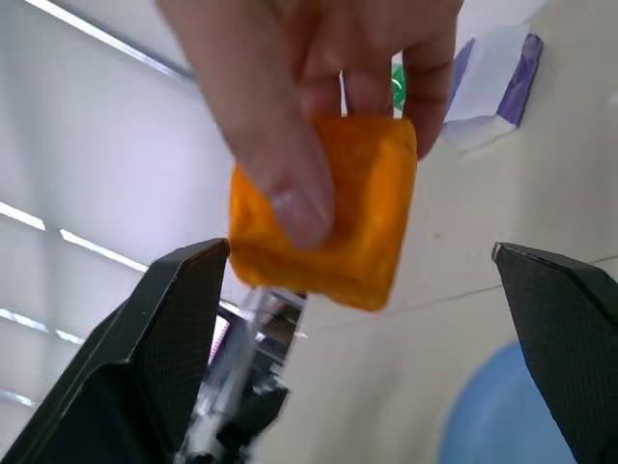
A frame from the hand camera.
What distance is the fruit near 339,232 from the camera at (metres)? Approx. 0.104 metres
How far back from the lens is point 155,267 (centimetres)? Approx. 7.6 centimetres
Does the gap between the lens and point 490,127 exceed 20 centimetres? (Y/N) Y
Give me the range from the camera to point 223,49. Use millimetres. Approx. 75 millimetres
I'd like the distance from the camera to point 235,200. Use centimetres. Approx. 11.0 centimetres
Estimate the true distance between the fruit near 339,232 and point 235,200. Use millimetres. Approx. 31 millimetres
